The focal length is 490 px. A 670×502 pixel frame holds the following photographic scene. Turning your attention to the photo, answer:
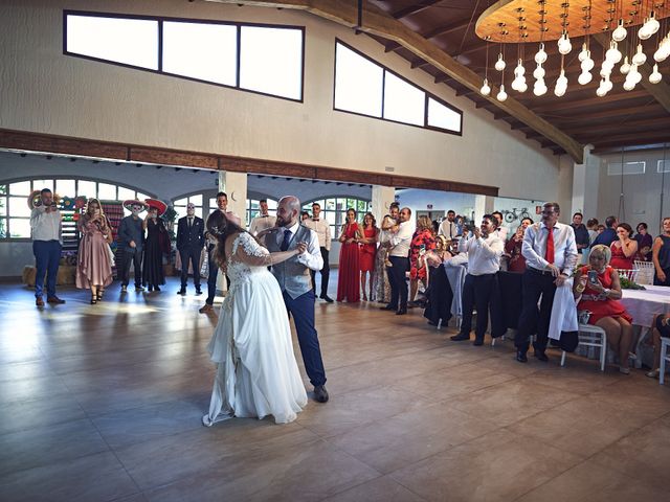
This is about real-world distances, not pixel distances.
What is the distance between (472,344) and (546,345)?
0.79 m

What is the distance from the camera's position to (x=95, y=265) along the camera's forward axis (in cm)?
770

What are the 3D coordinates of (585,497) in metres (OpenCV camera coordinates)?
(1.27, 1.25, 2.46)

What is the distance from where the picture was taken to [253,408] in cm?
331

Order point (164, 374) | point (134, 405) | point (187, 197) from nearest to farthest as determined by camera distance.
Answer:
point (134, 405)
point (164, 374)
point (187, 197)

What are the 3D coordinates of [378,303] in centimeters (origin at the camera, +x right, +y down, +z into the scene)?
(75, 91, 841)

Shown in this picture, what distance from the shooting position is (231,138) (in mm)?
8742

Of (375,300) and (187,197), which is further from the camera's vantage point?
(187,197)

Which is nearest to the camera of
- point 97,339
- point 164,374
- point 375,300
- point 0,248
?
point 164,374

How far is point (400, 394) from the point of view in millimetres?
3848

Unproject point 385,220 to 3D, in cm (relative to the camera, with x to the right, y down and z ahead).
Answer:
(82, -50, 786)

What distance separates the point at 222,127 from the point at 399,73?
15.5 ft

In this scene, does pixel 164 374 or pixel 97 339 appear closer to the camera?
pixel 164 374

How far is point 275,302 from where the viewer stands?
10.7 ft

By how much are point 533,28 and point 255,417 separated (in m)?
5.60

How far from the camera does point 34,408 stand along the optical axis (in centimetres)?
337

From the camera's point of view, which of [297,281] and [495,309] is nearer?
[297,281]

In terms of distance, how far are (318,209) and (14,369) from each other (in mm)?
5373

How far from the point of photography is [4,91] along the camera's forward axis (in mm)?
6855

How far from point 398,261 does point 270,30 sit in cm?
511

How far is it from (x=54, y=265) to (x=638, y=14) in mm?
8311

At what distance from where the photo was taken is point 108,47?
7.62m

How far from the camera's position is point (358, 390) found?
3928mm
